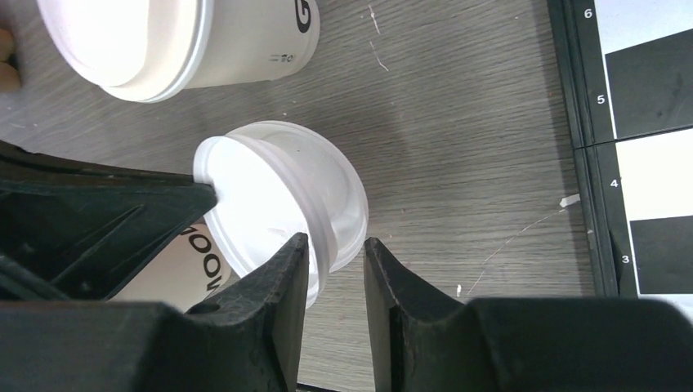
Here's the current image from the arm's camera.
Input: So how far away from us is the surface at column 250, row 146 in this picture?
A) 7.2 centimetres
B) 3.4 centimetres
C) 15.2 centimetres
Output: C) 15.2 centimetres
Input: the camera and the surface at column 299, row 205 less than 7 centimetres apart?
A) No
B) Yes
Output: A) No
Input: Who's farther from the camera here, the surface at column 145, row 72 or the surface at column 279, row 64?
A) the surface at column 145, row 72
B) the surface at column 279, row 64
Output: B) the surface at column 279, row 64
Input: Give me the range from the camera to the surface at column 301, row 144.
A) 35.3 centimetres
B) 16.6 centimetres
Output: B) 16.6 centimetres
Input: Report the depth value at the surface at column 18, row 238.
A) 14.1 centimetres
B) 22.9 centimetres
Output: A) 14.1 centimetres
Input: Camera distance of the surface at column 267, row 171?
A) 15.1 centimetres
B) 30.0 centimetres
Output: A) 15.1 centimetres
